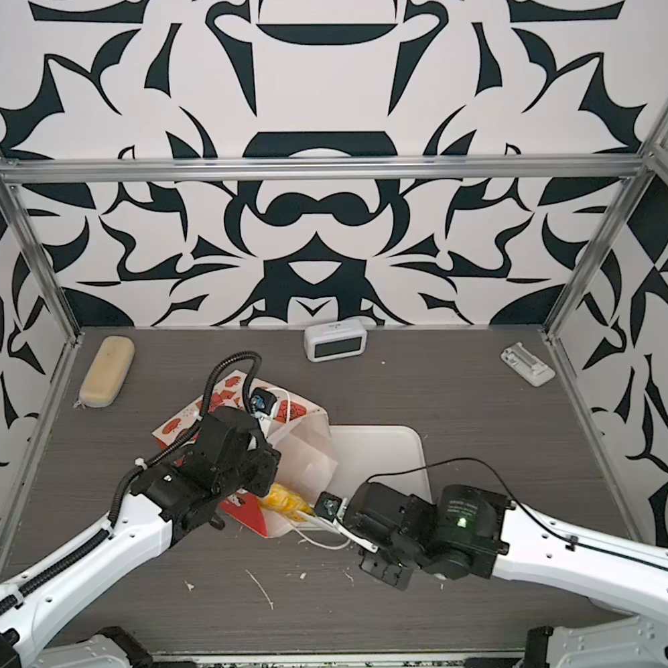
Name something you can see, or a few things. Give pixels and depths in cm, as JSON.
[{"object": "small white device", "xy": [520, 358], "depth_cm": 116.2}, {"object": "white digital clock", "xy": [331, 341], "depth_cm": 111.7}, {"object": "beige glasses case", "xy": [104, 376], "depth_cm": 110.3}]
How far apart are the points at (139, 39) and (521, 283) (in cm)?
91.0
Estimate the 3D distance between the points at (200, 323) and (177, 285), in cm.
12.2
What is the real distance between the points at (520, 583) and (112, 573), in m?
0.399
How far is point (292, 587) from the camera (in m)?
0.850
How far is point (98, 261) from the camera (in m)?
1.121
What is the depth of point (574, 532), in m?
0.470
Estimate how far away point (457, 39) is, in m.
0.803
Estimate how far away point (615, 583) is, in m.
0.441
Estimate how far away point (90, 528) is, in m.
0.502
